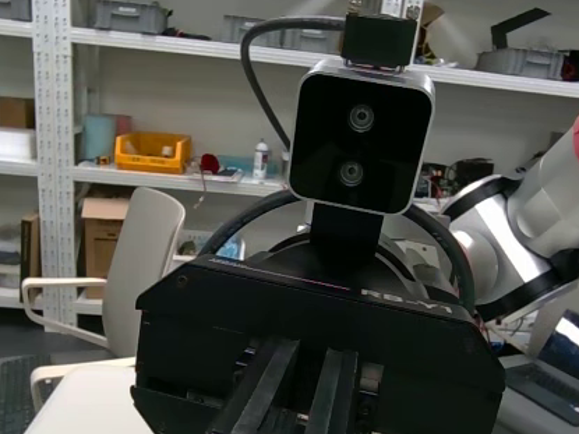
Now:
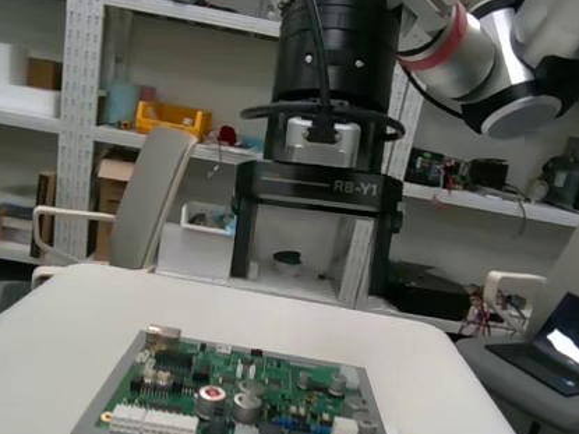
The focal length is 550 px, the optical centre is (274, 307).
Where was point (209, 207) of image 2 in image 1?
[197, 233]
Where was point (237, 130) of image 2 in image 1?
[218, 152]
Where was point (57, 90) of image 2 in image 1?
[32, 129]
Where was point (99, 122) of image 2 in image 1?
[77, 160]
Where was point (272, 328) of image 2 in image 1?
hidden
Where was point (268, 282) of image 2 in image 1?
hidden
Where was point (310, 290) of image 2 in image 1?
hidden
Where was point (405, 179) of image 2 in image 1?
hidden
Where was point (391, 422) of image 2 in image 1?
out of view
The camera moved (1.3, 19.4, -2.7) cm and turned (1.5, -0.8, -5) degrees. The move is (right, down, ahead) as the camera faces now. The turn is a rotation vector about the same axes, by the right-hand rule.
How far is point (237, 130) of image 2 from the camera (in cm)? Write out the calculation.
In image 1: (218, 152)
Lens distortion: small
Corrected for the turn = (218, 152) rotated by (-1.5, 0.8, 5) degrees = (239, 164)
Shift in y = 164 - 130 = 34 px
Pixels from centre = 164 - 307 = -143 px
Depth = (focal length * move down - pixels from centre * move ahead) / shift = (550 * 19.4 - (-143) * (-2.7)) / 34 = (10670 - 386.1) / 34 = 10283.9 / 34 = 302.5 cm
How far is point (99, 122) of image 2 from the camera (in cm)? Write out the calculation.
In image 1: (77, 160)
Lens distortion: small
Corrected for the turn = (77, 160) rotated by (-1.5, 0.8, 5) degrees = (100, 160)
Shift in y = 160 - 122 = 38 px
Pixels from centre = 160 - 307 = -147 px
Depth = (focal length * move down - pixels from centre * move ahead) / shift = (550 * 19.4 - (-147) * (-2.7)) / 38 = (10670 - 396.9) / 38 = 10273.1 / 38 = 270.3 cm
